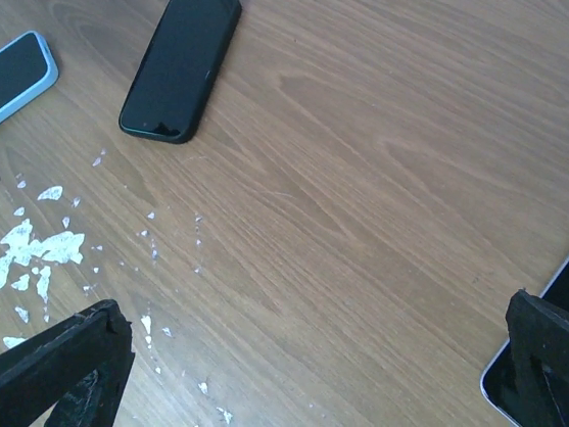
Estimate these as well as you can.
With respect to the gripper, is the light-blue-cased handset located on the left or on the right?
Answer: Left
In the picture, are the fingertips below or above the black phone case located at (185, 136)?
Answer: Below
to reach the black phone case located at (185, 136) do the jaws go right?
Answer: Nope
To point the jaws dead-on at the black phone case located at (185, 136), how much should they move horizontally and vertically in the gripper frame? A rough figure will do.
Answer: Left: 11 centimetres / down: 4 centimetres
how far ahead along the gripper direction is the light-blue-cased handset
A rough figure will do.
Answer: 33 centimetres
